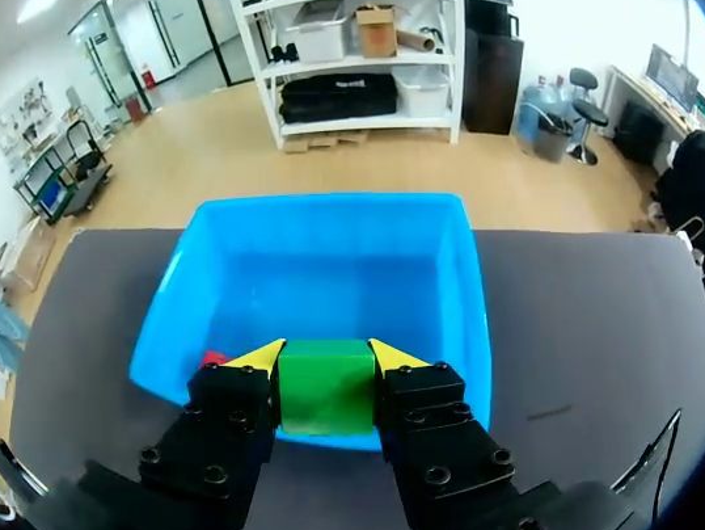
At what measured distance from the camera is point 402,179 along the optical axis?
134.9cm

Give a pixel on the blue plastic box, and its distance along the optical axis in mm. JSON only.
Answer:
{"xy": [325, 266], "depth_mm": 254}

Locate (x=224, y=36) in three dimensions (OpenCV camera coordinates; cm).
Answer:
(-145.9, -264.7, 214.2)

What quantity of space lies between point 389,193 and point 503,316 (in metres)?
0.142

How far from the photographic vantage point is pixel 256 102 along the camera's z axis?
7.075 ft

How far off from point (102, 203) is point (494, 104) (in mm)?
3194

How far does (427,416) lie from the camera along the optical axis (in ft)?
0.227

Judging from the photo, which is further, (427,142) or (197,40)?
(197,40)

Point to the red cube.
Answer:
(212,360)

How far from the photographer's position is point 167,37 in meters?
1.934

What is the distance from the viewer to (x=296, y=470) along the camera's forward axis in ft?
0.530

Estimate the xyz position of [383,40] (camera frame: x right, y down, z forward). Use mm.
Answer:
(164, -1047, 982)

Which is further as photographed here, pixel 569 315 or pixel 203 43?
pixel 203 43

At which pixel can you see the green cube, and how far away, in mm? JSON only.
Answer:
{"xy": [325, 387], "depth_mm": 91}

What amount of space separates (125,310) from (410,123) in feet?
5.245

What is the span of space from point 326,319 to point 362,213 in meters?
0.091

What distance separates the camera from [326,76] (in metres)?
1.455

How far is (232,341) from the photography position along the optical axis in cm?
22.3

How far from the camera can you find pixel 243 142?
69.71 inches

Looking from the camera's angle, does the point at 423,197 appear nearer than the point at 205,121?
Yes
